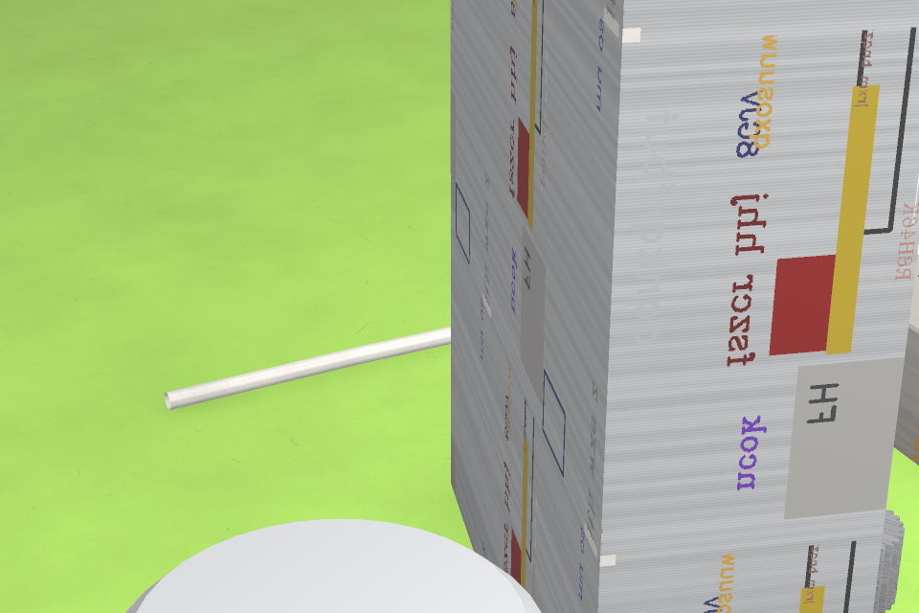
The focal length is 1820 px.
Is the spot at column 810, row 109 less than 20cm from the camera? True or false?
False.

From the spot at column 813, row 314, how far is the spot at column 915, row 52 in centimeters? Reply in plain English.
5.3cm or so.

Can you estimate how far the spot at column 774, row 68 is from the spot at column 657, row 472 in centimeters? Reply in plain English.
8.3cm

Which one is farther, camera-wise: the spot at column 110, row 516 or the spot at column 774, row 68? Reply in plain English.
The spot at column 110, row 516.

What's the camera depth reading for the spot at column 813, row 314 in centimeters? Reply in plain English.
Estimated at 34.5cm.

